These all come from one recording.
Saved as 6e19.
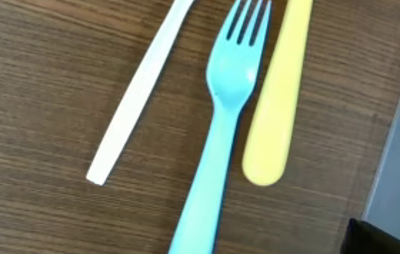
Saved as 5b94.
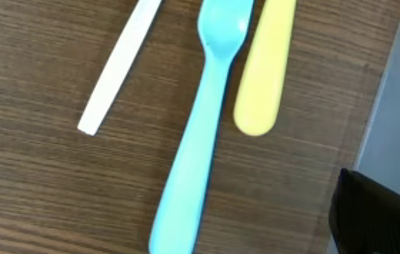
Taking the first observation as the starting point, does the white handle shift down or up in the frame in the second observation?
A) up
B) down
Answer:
A)
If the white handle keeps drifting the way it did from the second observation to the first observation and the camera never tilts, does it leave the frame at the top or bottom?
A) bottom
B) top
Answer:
A)
